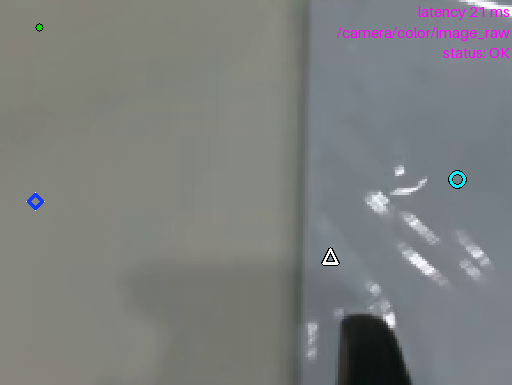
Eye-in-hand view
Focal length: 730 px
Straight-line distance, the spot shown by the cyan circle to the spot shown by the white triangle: eight centimetres.
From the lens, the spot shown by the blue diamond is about thirty-nine centimetres away.
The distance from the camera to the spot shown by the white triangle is thirty-nine centimetres.
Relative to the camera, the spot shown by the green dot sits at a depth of forty-one centimetres.
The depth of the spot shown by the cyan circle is thirty-nine centimetres.
